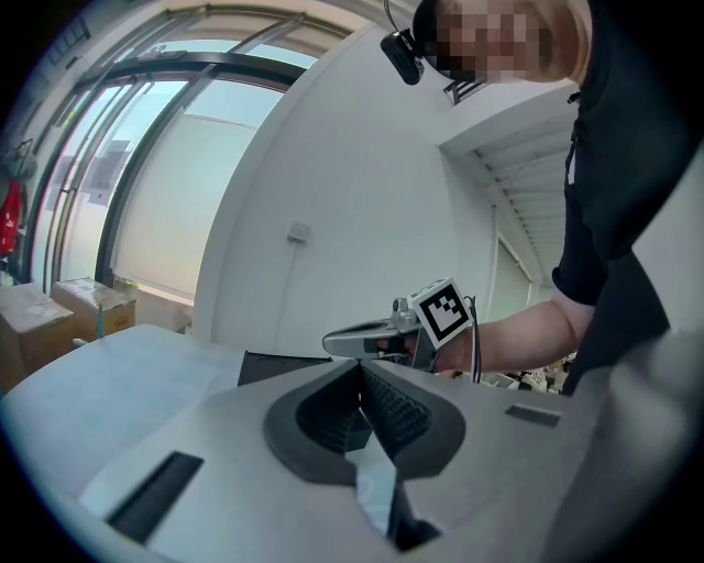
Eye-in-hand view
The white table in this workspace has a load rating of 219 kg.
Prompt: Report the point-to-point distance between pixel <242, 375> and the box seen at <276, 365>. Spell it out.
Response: Ten centimetres

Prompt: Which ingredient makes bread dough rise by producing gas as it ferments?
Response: Yeast

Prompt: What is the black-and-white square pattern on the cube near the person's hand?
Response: A fiducial marker

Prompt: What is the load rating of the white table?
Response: The white table's load rating is 219 kg.

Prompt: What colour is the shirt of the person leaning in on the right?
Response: Black

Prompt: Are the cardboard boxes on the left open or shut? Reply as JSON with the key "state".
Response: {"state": "shut"}

